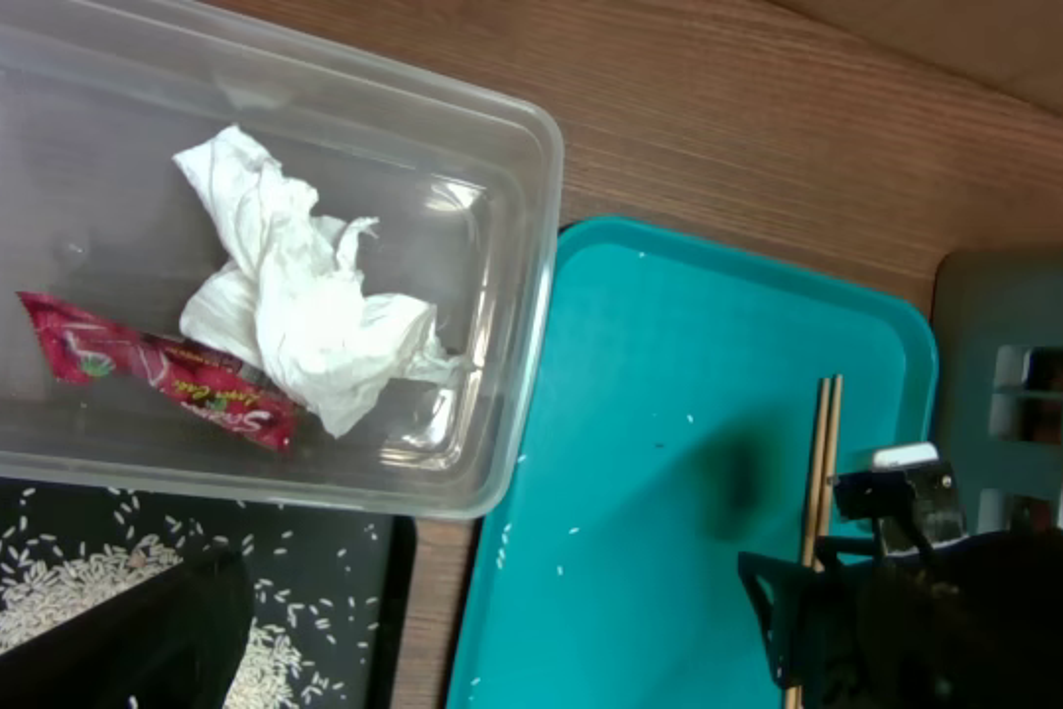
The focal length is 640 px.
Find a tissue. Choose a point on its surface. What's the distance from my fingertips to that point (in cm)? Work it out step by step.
Where the fingertips would meet: at (554, 583), depth ≈ 9.5 cm
Tissue: at (278, 308), depth ≈ 30.0 cm
Ahead = object depth - fingertip depth = 30.0 - 9.5 = 20.5 cm
Right of the fingertips ≈ -13.2 cm
Down from the fingertips ≈ -5.7 cm
Straight-line distance = √(ahead² + right² + down²) = √(20.5² + (-13.2)² + (-5.7)²) = 25.0 cm
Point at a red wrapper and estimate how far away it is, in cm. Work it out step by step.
Pixel: (95, 347)
Opposite edges: (35, 331), (295, 416)
Apparent size = √((295 - 35)² + (416 - 331)²) = 274 px
Physical size ≈ 12.9 cm
Distance from the camera = focal length × physical size / apparent size = 640 × 12.9 / 274 = 30.1 cm
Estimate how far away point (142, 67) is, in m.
0.317
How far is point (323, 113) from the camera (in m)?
0.342
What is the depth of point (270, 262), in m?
0.302
